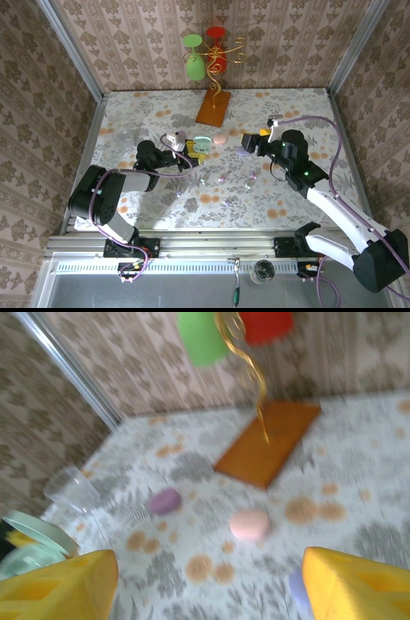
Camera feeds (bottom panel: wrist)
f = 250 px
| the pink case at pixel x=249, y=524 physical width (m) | 0.058 |
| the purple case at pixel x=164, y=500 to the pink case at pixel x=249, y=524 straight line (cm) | 17.6 |
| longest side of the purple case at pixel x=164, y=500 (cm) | 6.4 |
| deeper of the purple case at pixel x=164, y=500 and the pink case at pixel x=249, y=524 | purple case |
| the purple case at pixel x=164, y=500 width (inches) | 1.7 |
